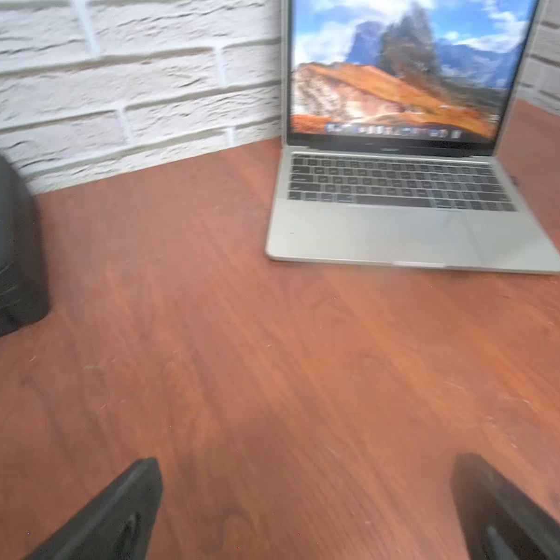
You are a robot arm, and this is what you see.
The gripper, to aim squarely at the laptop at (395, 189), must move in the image up.
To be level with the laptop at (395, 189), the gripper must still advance 338 millimeters.
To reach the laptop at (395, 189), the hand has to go right.
